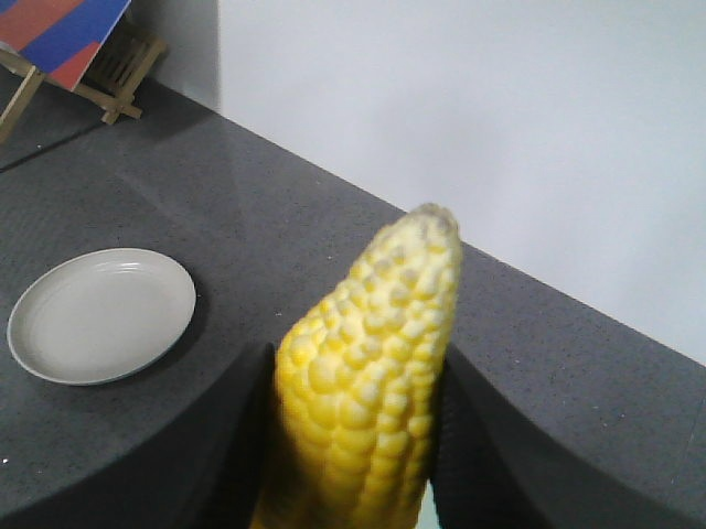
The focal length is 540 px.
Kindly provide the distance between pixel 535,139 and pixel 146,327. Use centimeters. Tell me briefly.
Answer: Straight-line distance, pixel 535,139 to pixel 146,327: 51.1 cm.
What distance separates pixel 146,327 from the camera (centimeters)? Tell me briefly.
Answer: Pixel 146,327 sits 64.6 cm from the camera.
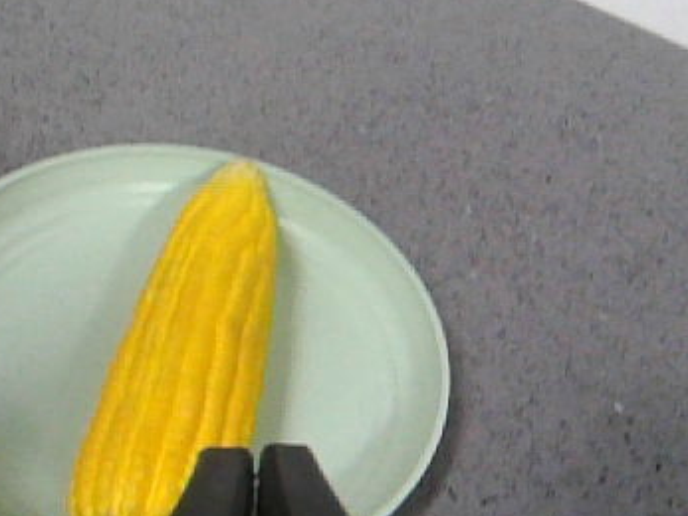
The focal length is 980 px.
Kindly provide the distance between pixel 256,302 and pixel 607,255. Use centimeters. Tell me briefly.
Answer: Straight-line distance, pixel 256,302 to pixel 607,255: 19.7 cm.
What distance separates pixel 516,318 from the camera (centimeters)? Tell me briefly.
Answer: Pixel 516,318 sits 42.6 cm from the camera.
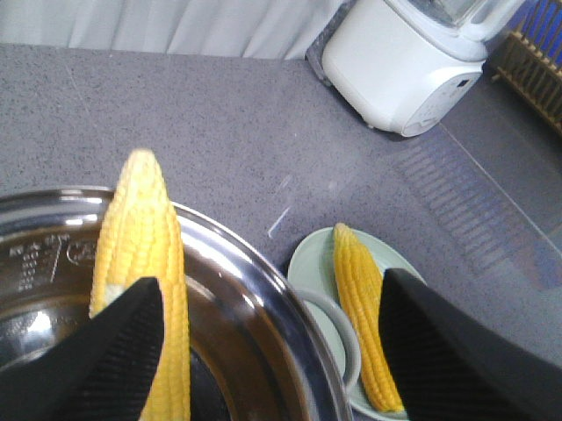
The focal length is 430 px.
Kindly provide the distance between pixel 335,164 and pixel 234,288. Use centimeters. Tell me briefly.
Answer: Straight-line distance, pixel 335,164 to pixel 234,288: 37.8 cm.
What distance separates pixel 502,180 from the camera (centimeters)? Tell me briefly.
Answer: Pixel 502,180 sits 84.2 cm from the camera.
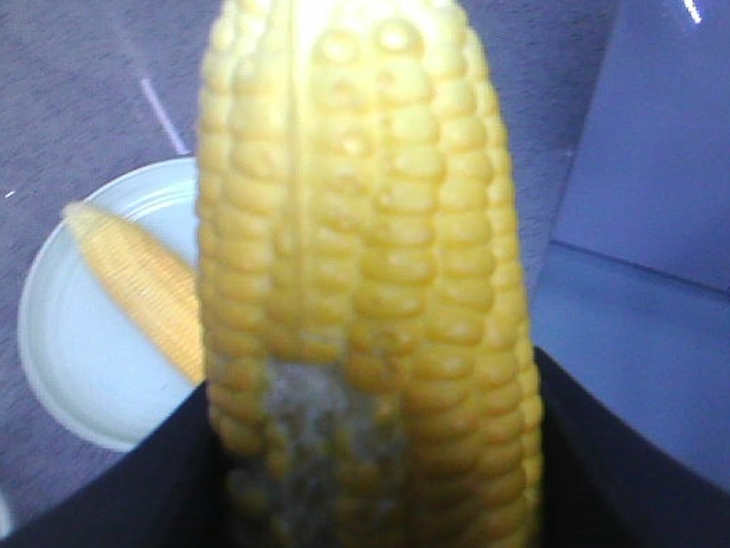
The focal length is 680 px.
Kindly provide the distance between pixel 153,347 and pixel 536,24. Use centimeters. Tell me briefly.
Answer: Straight-line distance, pixel 153,347 to pixel 536,24: 39.5 cm.
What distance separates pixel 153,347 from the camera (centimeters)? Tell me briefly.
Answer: Pixel 153,347 sits 44.7 cm from the camera.
